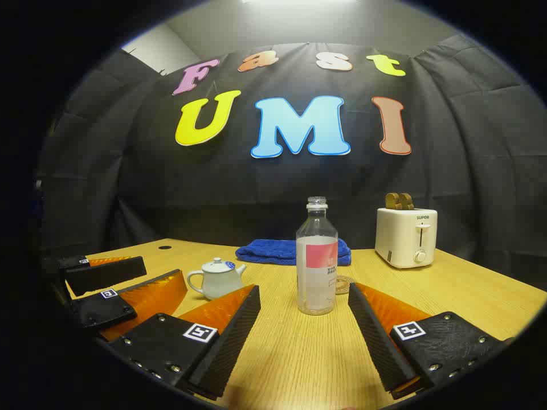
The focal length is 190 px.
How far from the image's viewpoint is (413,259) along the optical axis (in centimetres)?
30.4

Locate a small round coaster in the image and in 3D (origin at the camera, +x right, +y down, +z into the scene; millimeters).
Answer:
[343, 283], at (133, 178, 305)

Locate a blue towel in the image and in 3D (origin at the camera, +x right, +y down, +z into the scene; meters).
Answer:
[278,250], at (0.012, 0.143, 0.483)

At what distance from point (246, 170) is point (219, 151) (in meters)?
0.152

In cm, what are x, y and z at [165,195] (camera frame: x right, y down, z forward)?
(-48.5, -5.2, 70.1)

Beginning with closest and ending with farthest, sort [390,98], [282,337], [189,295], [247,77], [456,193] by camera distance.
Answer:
[282,337], [189,295], [456,193], [390,98], [247,77]

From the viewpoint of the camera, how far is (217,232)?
0.674m

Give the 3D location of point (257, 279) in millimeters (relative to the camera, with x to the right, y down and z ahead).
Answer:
(-41, 184, 366)

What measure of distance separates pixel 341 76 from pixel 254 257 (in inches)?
34.61

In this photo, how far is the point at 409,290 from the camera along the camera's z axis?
226mm

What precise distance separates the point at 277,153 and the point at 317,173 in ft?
0.519

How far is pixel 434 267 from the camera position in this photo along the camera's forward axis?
11.31 inches

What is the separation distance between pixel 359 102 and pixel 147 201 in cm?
100.5

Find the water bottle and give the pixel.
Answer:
[317,259]

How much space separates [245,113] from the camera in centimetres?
63.5

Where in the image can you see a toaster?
[405, 236]

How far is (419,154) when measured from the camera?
507mm

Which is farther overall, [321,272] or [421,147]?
[421,147]

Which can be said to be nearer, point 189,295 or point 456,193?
point 189,295

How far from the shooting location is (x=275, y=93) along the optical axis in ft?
2.012

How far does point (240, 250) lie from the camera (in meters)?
0.496
